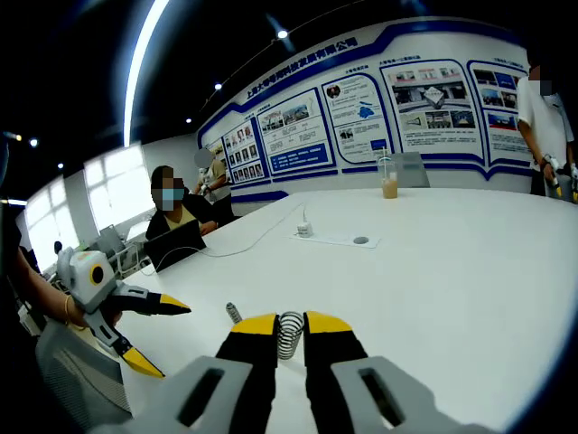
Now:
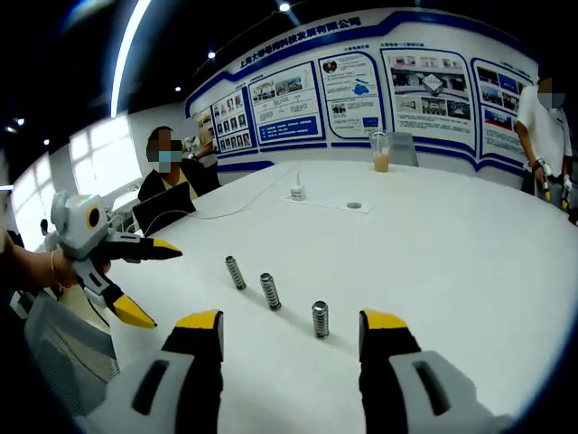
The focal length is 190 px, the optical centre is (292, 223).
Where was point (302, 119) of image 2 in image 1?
[312, 147]
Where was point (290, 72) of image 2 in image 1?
[296, 100]
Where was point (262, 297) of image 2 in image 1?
hidden
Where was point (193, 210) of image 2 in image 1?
[203, 246]
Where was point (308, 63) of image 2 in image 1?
[312, 90]
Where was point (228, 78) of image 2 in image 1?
[236, 109]
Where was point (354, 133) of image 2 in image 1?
[363, 157]
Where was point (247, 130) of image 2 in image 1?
[259, 161]
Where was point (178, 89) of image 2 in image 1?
[189, 120]
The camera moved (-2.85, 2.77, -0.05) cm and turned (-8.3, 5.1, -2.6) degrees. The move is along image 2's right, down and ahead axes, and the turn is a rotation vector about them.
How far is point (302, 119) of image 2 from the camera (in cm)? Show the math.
Same point in image 1: (312, 147)
Lens distortion: too large to triangulate
Depth ≈ 221.4 cm
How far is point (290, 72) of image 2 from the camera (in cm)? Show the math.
Same point in image 1: (296, 100)
Lens distortion: too large to triangulate
Depth ≈ 190.9 cm
